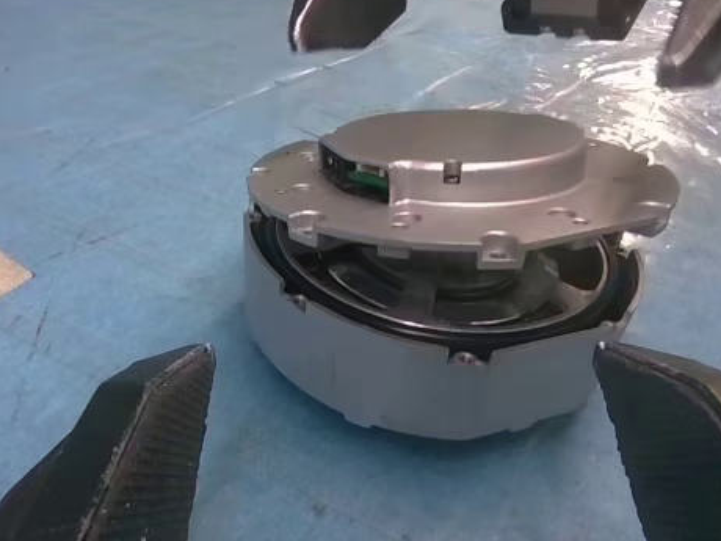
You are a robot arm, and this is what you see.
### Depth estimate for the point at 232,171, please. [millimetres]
239mm, roughly.

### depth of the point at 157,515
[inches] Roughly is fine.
Close to 3in.

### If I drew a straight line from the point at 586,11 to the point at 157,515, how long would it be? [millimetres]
About 163mm.

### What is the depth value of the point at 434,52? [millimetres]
Roughly 399mm.

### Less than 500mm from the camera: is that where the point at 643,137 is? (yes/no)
yes

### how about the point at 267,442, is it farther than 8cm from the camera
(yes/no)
yes

